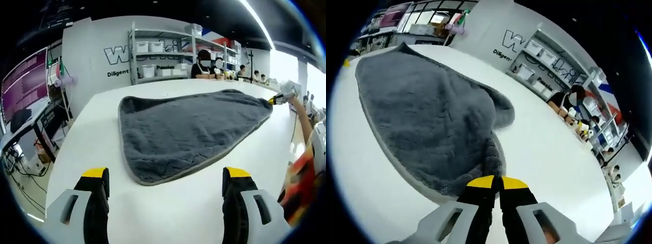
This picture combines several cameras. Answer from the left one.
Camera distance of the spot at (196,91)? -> 63.2cm
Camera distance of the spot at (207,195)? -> 11.6cm
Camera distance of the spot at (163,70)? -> 224.3cm
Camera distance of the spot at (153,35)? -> 200.7cm
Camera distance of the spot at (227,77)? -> 128.2cm
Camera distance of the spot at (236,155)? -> 17.0cm
